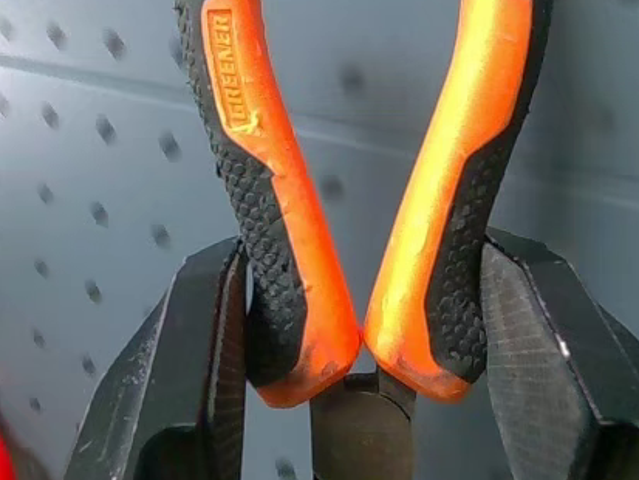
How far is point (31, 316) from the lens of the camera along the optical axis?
0.636 ft

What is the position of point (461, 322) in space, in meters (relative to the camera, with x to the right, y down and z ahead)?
(0.019, 0.011, 0.085)

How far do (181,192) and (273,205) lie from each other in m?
0.082

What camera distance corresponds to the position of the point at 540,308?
7.3 cm

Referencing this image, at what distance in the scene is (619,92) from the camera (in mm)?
106

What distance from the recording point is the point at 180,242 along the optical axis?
158 mm

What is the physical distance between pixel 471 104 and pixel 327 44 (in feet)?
0.202

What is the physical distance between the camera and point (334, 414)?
0.086 m

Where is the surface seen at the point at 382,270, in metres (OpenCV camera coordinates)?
(0.009, 0.004, 0.084)

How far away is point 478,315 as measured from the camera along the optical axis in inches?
3.42

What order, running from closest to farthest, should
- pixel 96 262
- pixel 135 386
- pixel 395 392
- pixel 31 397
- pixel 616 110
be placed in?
pixel 135 386 → pixel 395 392 → pixel 616 110 → pixel 96 262 → pixel 31 397

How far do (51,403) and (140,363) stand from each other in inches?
5.91

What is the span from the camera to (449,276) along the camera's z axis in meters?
0.082

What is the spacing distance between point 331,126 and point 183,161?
0.043 meters

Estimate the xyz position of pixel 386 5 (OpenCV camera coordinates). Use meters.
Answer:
(0.014, -0.048, 0.121)

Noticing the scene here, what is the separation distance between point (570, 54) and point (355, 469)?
0.080 metres

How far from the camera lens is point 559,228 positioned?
116 mm

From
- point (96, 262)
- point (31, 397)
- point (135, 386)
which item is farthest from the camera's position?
point (31, 397)

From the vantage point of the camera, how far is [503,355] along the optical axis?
0.082 metres

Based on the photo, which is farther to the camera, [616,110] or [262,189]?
[616,110]

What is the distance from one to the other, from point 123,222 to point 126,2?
5.9 centimetres

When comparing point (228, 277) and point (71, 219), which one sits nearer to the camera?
point (228, 277)

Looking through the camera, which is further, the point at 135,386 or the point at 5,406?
the point at 5,406
